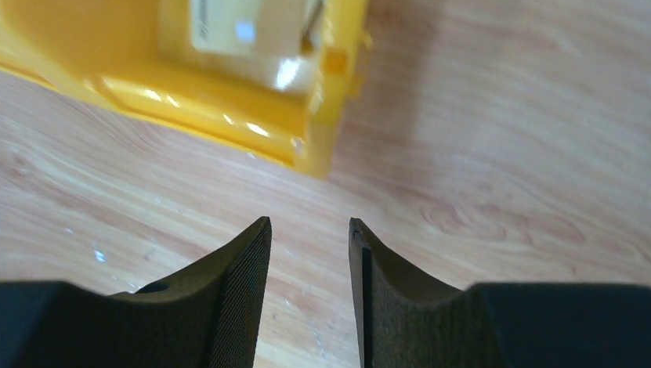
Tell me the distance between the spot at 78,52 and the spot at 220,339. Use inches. About 5.3 in
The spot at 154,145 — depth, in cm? About 20.4 cm
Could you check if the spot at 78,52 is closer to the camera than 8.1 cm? Nope
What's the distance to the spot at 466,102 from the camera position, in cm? About 15.9 cm
